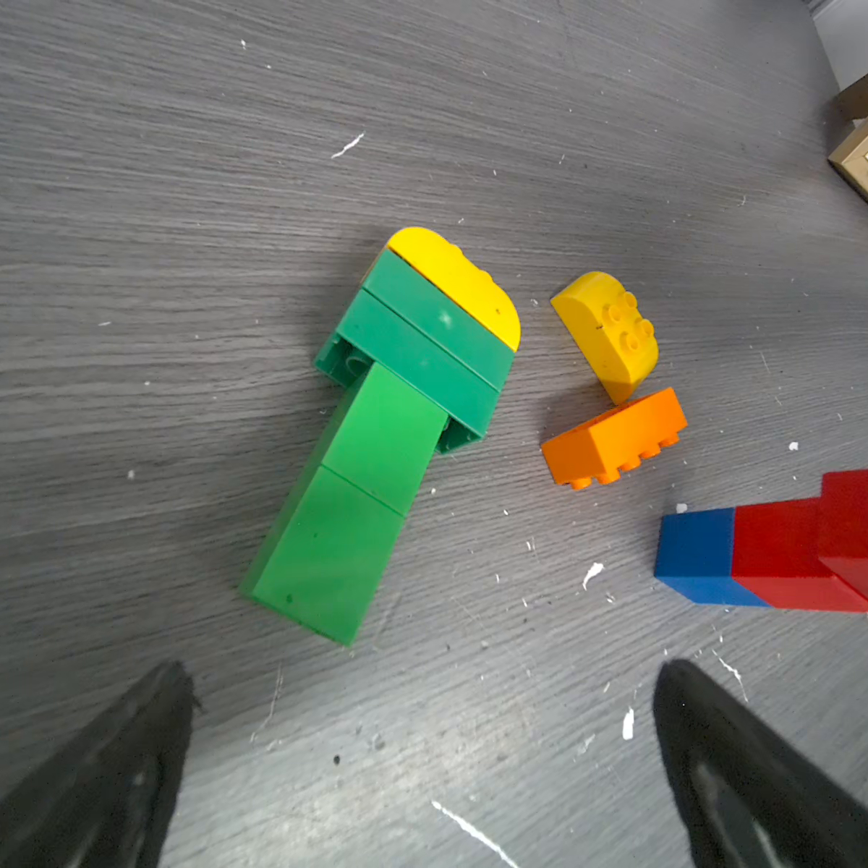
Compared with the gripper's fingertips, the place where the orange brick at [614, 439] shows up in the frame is higher.
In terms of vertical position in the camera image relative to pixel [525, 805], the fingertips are further up.
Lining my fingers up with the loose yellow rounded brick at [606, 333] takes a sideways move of 3.7 inches right.
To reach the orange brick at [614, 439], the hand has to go right.
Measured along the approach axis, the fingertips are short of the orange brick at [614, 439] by 4.5 inches.
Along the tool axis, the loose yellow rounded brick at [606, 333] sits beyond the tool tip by 6.5 inches.
